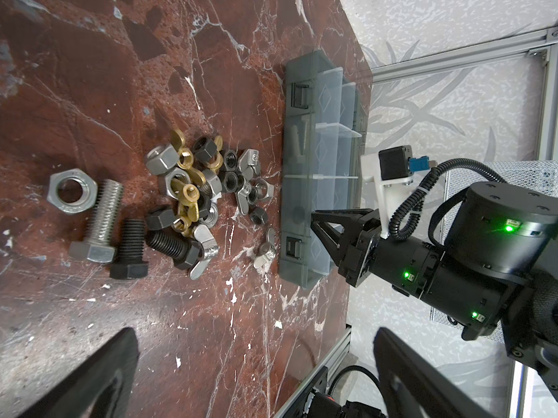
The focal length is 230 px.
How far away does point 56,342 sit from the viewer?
0.447 feet

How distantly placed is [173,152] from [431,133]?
0.729m

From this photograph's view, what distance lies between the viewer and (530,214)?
188 millimetres

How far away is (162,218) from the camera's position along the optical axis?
169mm

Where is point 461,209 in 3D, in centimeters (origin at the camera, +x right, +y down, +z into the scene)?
(16.1, 0.0, 22.6)

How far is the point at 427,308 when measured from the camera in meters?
0.669

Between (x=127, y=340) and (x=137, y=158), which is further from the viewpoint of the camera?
(x=137, y=158)

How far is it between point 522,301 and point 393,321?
1.826 feet

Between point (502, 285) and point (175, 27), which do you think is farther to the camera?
point (502, 285)

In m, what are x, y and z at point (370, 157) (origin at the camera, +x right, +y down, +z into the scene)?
(0.099, -0.053, 0.269)

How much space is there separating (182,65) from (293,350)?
1.465ft

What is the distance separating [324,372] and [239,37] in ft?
2.084

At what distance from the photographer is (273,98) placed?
0.310 meters

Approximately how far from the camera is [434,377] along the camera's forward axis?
7.4 centimetres

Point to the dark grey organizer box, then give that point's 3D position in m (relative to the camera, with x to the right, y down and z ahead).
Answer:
(308, 181), at (0.037, -0.034, 0.319)

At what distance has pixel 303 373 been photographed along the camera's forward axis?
0.481m

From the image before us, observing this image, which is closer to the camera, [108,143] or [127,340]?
[127,340]

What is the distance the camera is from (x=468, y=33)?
0.590m
